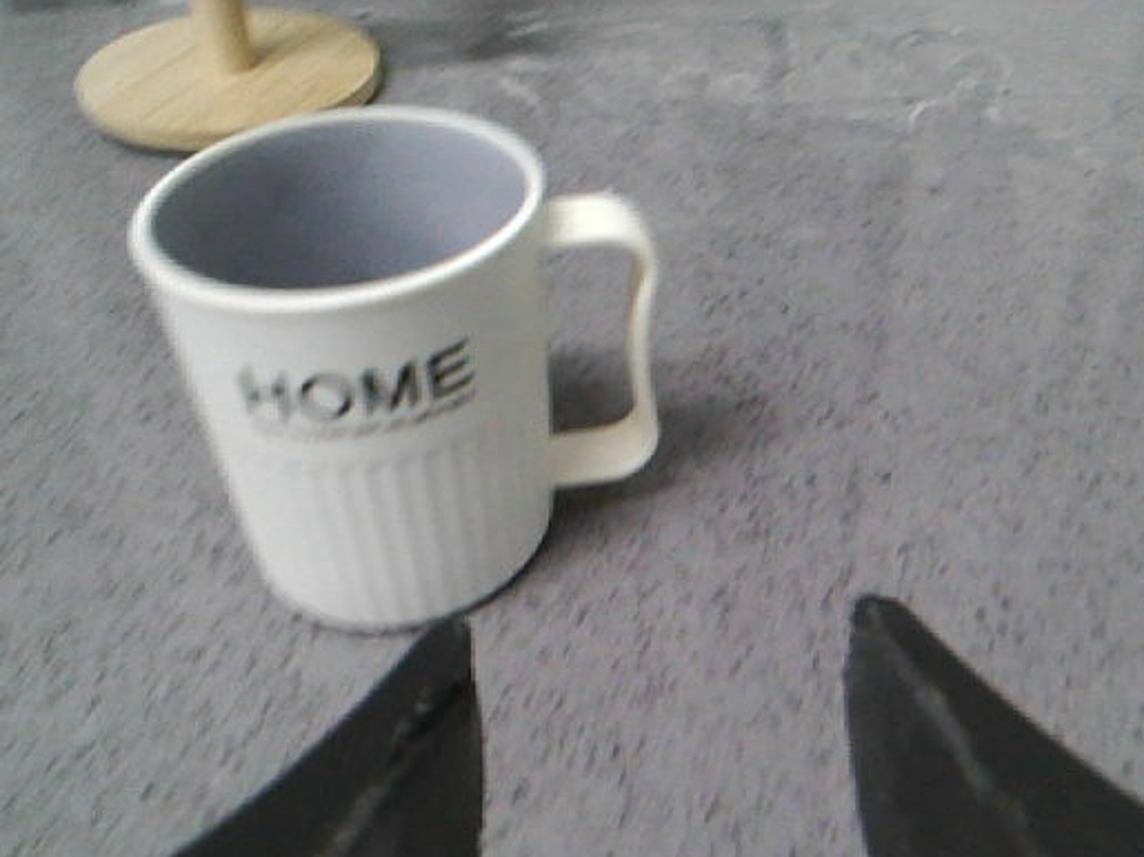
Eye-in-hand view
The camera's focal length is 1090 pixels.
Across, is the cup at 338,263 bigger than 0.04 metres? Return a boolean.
true
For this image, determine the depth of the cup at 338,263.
0.274 metres
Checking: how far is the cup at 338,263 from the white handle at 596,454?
0.082 metres
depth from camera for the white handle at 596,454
0.293 metres
